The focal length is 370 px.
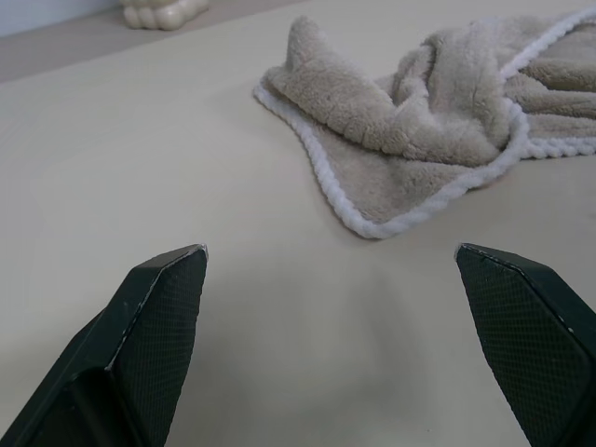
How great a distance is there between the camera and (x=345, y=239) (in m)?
0.171

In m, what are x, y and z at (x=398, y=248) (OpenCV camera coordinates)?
(0.044, 0.010, 0.163)

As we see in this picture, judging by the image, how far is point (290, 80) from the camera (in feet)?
0.763

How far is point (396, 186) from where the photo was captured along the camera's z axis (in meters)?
0.186

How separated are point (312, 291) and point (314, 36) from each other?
15.7cm

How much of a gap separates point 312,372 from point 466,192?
115 millimetres

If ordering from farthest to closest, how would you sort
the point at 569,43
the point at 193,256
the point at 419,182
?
the point at 569,43, the point at 419,182, the point at 193,256

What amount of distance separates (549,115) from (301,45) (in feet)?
0.489

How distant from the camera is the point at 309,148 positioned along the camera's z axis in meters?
0.217

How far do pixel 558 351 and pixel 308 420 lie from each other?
0.076 metres

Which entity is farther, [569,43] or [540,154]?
[569,43]

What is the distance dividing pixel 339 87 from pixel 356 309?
131mm

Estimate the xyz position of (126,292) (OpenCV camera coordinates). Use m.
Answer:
(-0.032, 0.013, 0.069)

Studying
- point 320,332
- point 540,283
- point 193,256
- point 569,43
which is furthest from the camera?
point 569,43

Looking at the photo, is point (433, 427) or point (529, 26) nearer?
point (433, 427)

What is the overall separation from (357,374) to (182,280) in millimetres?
73

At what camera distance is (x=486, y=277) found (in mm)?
87

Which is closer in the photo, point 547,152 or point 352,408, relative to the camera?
point 352,408

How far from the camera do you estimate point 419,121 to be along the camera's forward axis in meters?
0.193

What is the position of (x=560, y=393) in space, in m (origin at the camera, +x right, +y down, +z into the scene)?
(0.045, 0.029, 0.062)

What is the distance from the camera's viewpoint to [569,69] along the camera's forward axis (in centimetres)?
22.4

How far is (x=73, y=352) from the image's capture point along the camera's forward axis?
0.059m

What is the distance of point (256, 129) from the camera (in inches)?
9.62
